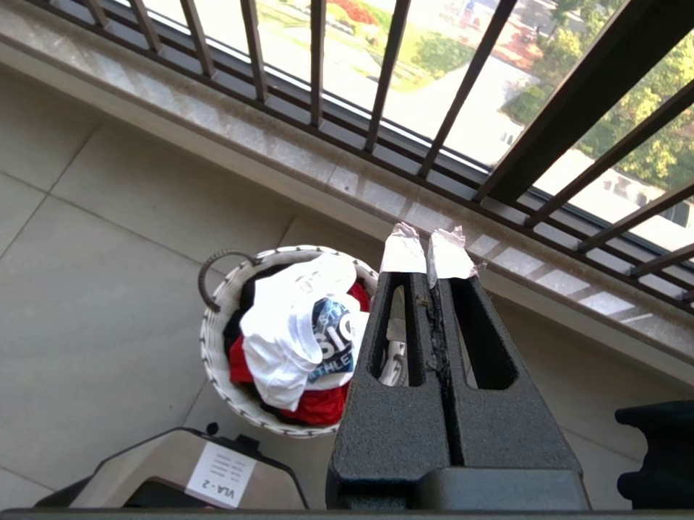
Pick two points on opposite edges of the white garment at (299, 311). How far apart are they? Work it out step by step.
True span ~ 20.1 cm
Edges: (285, 268), (325, 388)
Span in pixels = sqrt((325 - 285)**2 + (388 - 268)**2) = 126 px
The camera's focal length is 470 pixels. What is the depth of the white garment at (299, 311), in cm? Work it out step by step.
Distance = focal length * true span / span in pixels = 470 * 20.1 / 126 = 75.0 cm
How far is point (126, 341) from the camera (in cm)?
101.5
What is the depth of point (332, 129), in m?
0.843
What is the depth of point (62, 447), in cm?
99.1
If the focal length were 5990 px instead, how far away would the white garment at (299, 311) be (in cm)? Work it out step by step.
Distance = focal length * true span / span in pixels = 5990 * 20.1 / 126 = 955.5 cm
